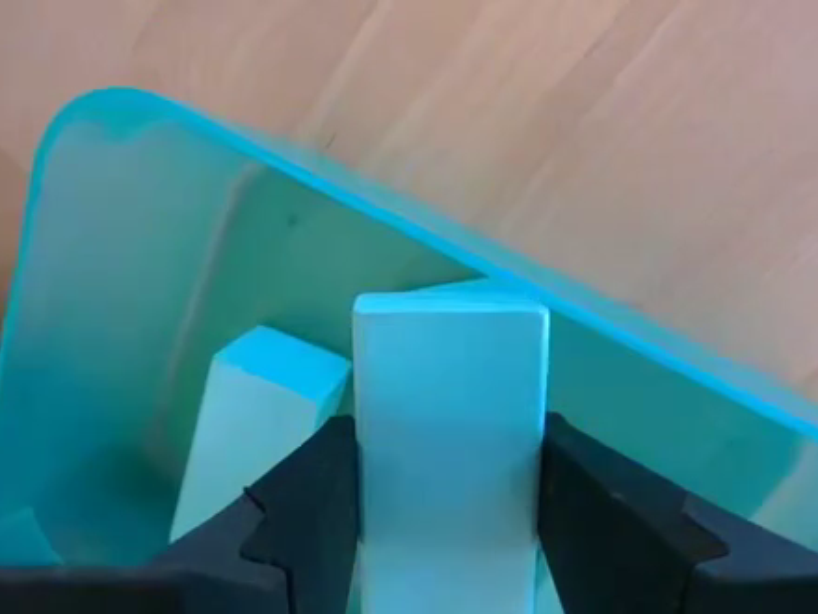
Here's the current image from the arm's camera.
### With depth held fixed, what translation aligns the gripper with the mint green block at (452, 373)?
0.0 in to the right / 0.8 in up

